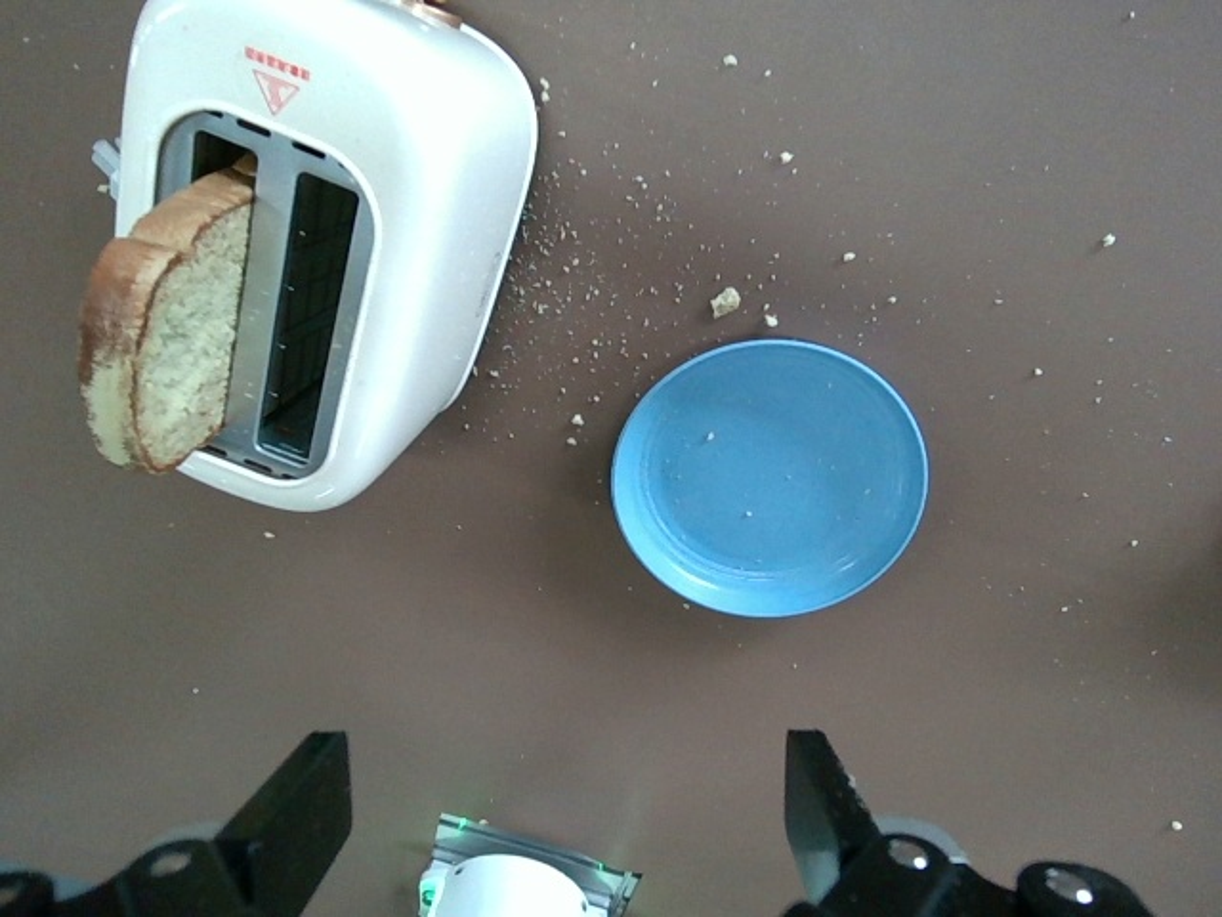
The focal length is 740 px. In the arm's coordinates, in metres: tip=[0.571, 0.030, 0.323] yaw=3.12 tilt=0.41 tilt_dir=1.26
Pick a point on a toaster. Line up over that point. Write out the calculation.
Toaster: at (314, 251)
Spot straight below the gripper: (662, 319)
Gap right in the picture ≈ -0.148 m
Gap up in the picture ≈ 0.067 m
Picture right, in the arm's axes = (cos(yaw), sin(yaw)) = (cos(3.12), sin(3.12)) = (-1.000, 0.022)
Picture up, in the arm's axes = (-sin(yaw), cos(yaw)) = (-0.022, -1.000)
Move = gap right × picture right + gap up × picture up = -0.148 × (-1.000, 0.022) + 0.067 × (-0.022, -1.000) = (0.147, -0.070) m
Target = tip + move = (0.571, 0.030) + (0.147, -0.070) = (0.718, -0.040) m
Distance to move = √(0.147² + (-0.070)²) = 0.163 m
Lined up before moving (within 0.02 m)? 0.163 ≥ 0.02, so no
